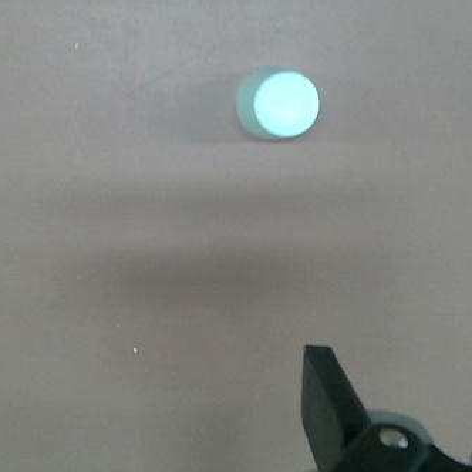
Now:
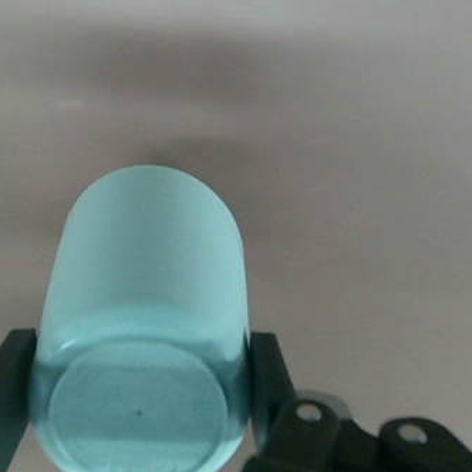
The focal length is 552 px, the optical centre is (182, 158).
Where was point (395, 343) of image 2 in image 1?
[283, 174]
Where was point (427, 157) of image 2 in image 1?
[277, 52]
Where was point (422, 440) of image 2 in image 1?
on the gripper
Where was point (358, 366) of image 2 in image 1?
[263, 193]
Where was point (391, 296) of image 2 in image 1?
[274, 142]
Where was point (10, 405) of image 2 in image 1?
on the gripper
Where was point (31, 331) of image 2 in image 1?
on the gripper
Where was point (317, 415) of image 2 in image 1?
on the gripper
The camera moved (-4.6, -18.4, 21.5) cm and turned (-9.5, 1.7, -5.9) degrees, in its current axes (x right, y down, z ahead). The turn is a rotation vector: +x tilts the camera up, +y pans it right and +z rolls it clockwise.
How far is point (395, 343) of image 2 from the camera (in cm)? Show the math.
Match in image 1: (283, 174)
Lens distortion: small
Corrected for the turn = (283, 174) rotated by (9.5, -1.7, 5.9) degrees = (269, 92)
Parallax in y = 92 - 343 = -251 px
Pixels from centre = 92 - 158 = -66 px
Depth = (focal length · move down - pixels from centre · move ahead) / parallax = (552 · (-18.4) - (-66) · 21.5) / (-251) = (-10156.8 - (-1419)) / (-251) = -8737.8 / (-251) = 34.8 cm
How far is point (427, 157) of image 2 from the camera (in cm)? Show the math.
Match in image 1: (277, 52)
Lens distortion: small
Corrected for the turn = (277, 52) rotated by (9.5, -1.7, 5.9) degrees = (280, -36)
Parallax in y = -36 - 157 = -193 px
Pixels from centre = -36 - 158 = -194 px
Depth = (focal length · move down - pixels from centre · move ahead) / parallax = (552 · (-18.4) - (-194) · 21.5) / (-193) = (-10156.8 - (-4171)) / (-193) = -5985.8 / (-193) = 31.0 cm
